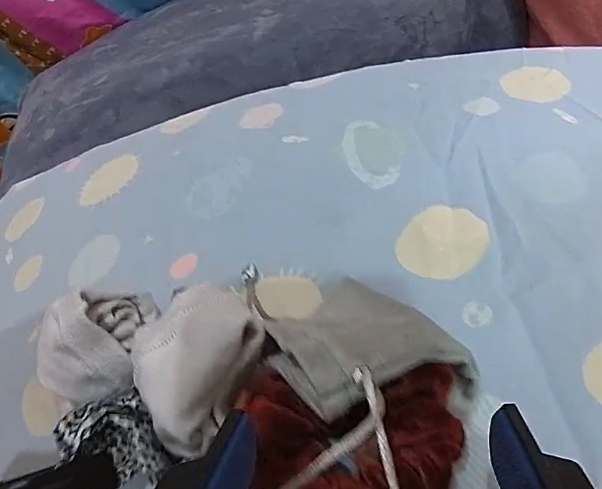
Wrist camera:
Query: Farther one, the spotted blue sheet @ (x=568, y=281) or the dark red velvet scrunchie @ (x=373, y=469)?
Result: the spotted blue sheet
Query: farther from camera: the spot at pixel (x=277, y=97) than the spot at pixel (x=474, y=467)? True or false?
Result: true
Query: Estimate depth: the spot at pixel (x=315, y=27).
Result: ~53.2 cm
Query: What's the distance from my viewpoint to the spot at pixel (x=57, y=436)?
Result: ~17.0 cm
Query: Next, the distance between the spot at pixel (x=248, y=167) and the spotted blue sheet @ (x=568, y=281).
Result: ~21.0 cm
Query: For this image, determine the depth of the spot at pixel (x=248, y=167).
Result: ~31.8 cm
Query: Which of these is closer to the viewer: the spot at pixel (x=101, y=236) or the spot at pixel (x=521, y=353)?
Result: the spot at pixel (x=521, y=353)
